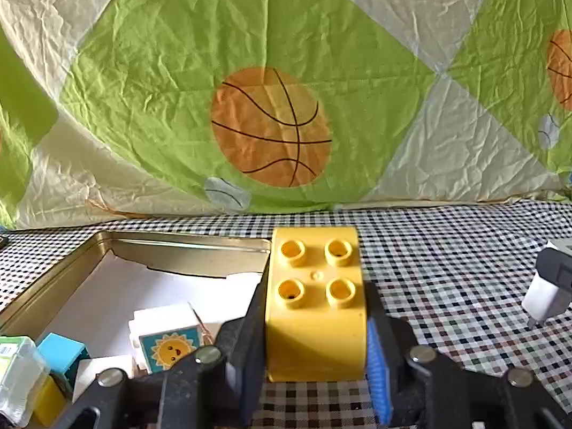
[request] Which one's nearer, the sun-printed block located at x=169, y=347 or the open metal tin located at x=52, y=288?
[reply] The sun-printed block
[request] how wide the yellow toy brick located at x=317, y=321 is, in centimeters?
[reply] About 3.1 cm
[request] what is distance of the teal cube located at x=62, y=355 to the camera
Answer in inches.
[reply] About 5.9 in
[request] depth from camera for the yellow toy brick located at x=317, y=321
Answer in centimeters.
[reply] About 9.5 cm
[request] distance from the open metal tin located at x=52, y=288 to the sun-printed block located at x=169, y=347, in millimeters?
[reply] About 163 mm
